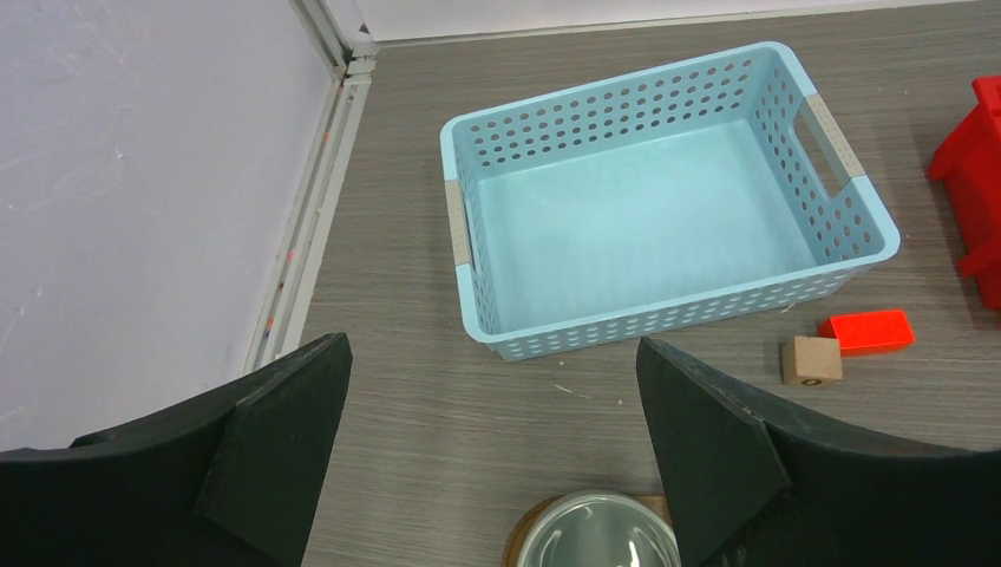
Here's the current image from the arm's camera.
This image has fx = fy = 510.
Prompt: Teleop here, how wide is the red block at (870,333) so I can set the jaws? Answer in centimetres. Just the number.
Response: 2.9

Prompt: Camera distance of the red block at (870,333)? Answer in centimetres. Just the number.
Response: 36.3

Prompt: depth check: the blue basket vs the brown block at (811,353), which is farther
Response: blue basket

